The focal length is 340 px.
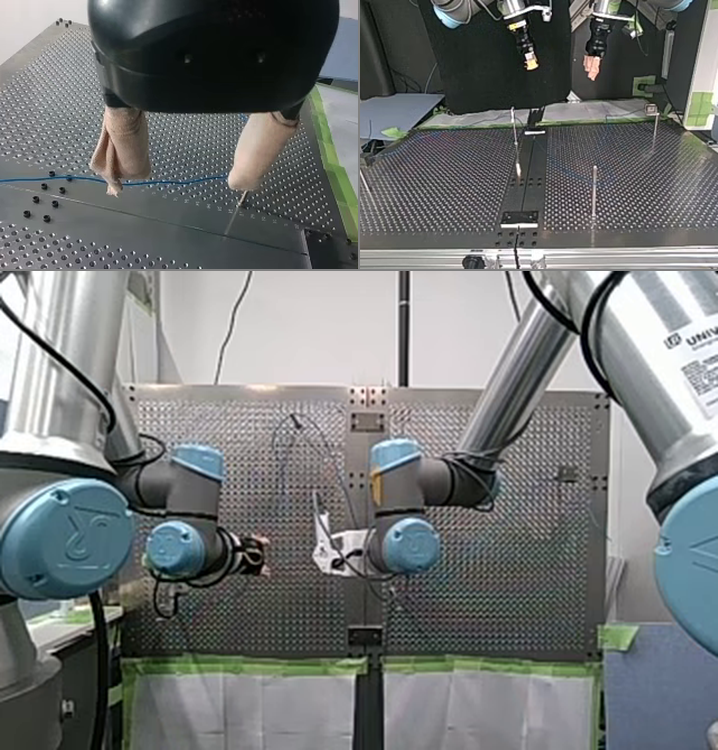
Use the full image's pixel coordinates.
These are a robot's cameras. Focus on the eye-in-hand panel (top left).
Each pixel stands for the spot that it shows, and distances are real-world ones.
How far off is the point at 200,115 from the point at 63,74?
1.167 feet

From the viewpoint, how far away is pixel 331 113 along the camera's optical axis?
3.182ft

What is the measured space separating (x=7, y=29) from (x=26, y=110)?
3.832 ft

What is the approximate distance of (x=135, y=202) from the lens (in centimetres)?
57.0

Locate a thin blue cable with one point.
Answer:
(45,178)

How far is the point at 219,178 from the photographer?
65.8 cm

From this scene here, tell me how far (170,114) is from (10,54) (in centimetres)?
129.9

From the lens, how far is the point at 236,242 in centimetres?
54.5

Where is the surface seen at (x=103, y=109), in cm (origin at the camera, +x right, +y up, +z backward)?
(-17.0, 5.7, -76.6)

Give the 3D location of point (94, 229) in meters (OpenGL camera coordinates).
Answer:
(-0.129, -0.144, -0.512)

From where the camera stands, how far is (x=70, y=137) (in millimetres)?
669

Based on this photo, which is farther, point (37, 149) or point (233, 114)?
point (233, 114)

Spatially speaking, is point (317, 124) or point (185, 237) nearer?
point (185, 237)

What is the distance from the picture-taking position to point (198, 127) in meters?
0.783

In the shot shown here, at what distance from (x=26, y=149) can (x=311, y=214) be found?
0.537m

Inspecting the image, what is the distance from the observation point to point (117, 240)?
50.5 centimetres

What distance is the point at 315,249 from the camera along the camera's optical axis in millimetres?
562

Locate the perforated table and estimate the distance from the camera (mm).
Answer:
(11, 112), 692 mm

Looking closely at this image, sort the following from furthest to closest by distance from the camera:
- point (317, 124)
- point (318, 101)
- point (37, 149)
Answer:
1. point (318, 101)
2. point (317, 124)
3. point (37, 149)
